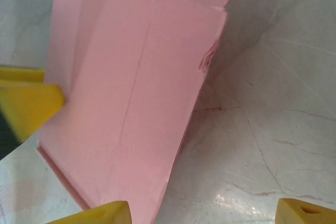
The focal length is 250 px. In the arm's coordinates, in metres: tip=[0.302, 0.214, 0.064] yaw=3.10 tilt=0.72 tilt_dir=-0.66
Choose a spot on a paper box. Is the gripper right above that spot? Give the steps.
Paper box: at (125, 94)
Going straight down, the gripper lands at: (259, 178)
Gap right in the image ≈ -0.060 m
Gap up in the image ≈ 0.047 m
Image right, in the arm's axes = (cos(yaw), sin(yaw)) = (cos(3.10), sin(3.10)) = (-0.999, 0.042)
Image up, in the arm's axes = (-sin(yaw), cos(yaw)) = (-0.042, -0.999)
Move = gap right × image right + gap up × image up = -0.060 × (-0.999, 0.042) + 0.047 × (-0.042, -0.999) = (0.058, -0.049) m
New position = tip + move = (0.302, 0.214) + (0.058, -0.049) = (0.360, 0.165) m
Distance to move = √(0.058² + (-0.049)²) = 0.076 m
Lined up (within 0.02 m)? 0.076 ≥ 0.02, so no
